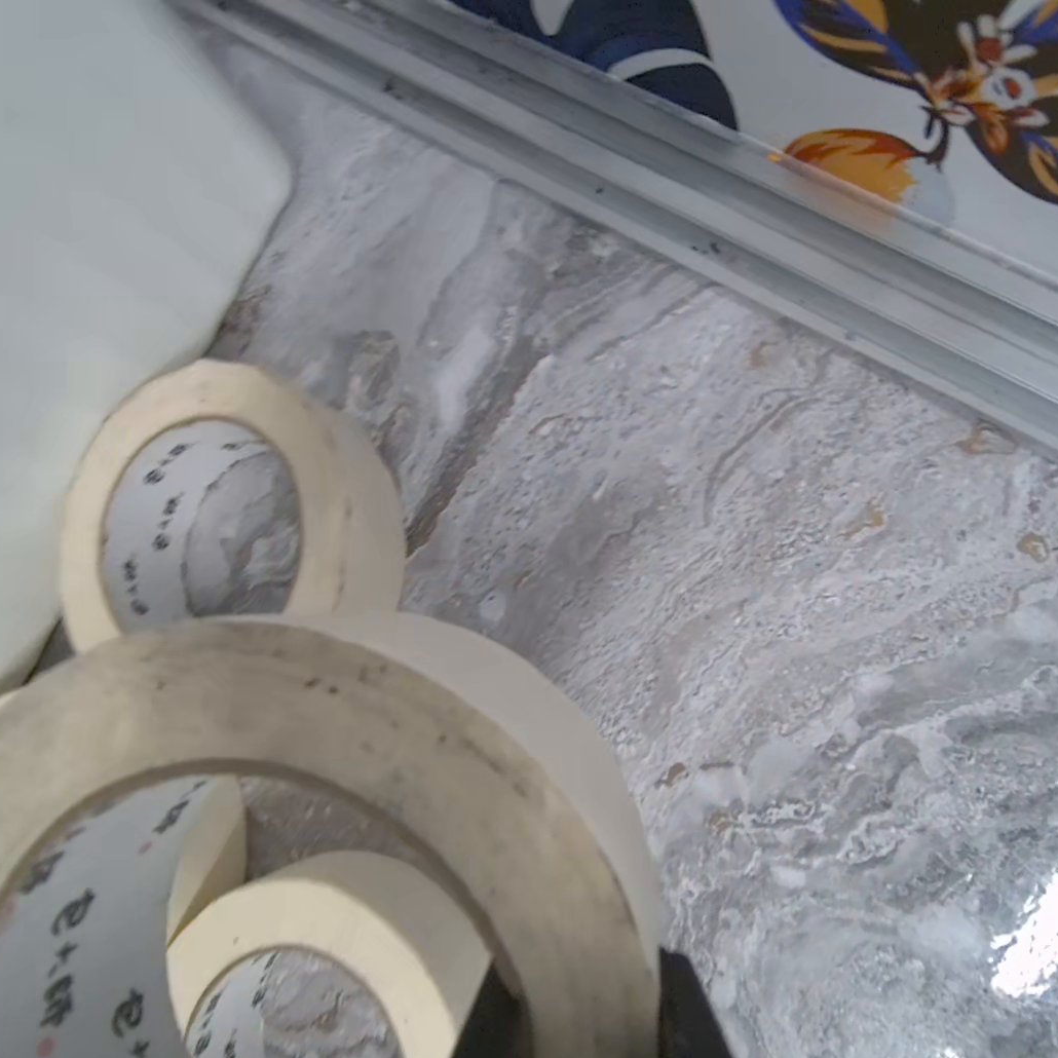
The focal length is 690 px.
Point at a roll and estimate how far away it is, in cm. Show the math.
Position in the image: (206, 417)
Endpoints: (65, 516), (387, 472)
Size in pixels = sqrt((387 - 65)**2 + (516 - 472)**2) = 325 px
True size ~ 11.4 cm
Depth = focal length * true size / size in pixels = 690 * 11.4 / 325 = 24.2 cm
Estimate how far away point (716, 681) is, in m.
0.225
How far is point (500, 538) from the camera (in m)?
0.245
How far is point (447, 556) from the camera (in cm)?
24.9
